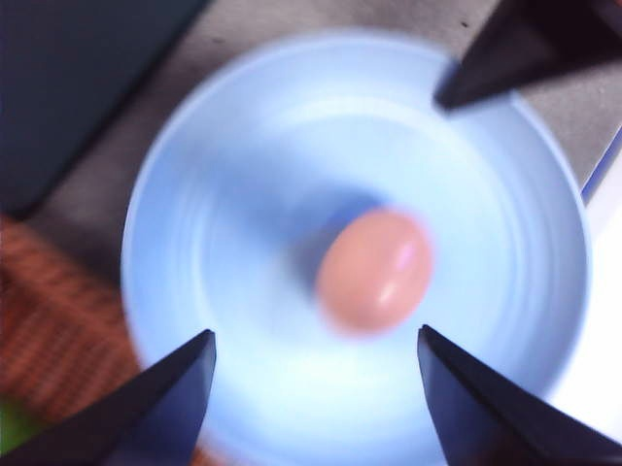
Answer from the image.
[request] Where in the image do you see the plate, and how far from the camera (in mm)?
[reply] column 224, row 223, 244 millimeters
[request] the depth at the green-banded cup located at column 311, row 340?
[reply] not found
